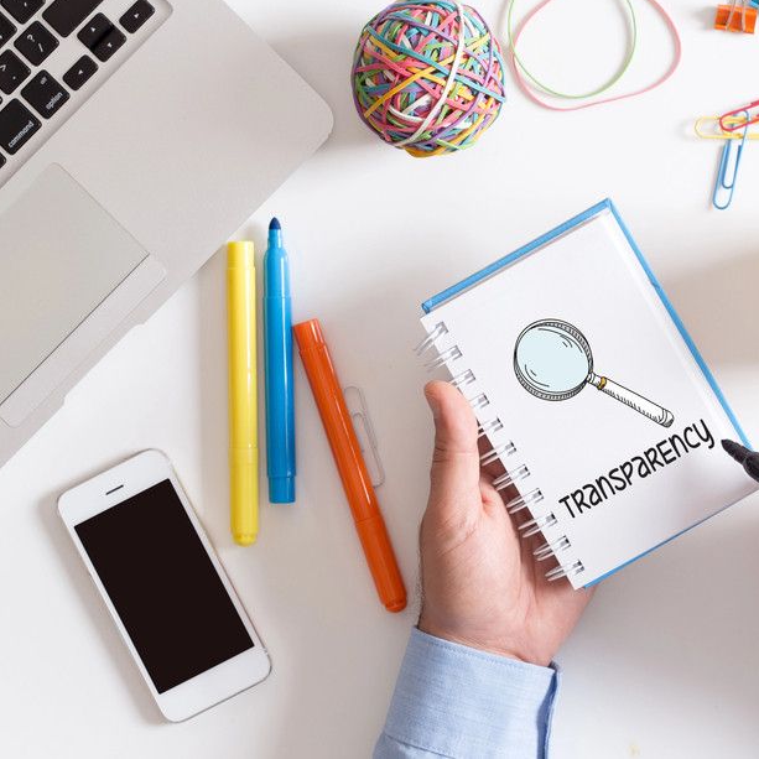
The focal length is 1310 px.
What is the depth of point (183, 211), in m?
0.61
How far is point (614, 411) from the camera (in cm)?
58.8
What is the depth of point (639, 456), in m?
0.59
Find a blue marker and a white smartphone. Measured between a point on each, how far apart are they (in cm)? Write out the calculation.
Blue marker: at (280, 373), depth ~ 63.5 cm
White smartphone: at (165, 586), depth ~ 64.4 cm
Difference in the image plane ~ 12.0 cm
Depth difference = 64.4 - 63.5 = 0.9 cm
Straight-line distance = sqrt(difference in the image plane**2 + depth difference**2) = sqrt(12.0**2 + 0.9**2) = 12.0 cm
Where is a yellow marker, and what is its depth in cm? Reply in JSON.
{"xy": [243, 386], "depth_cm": 63.5}
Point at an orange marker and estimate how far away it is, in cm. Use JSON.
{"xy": [349, 464], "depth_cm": 63.3}
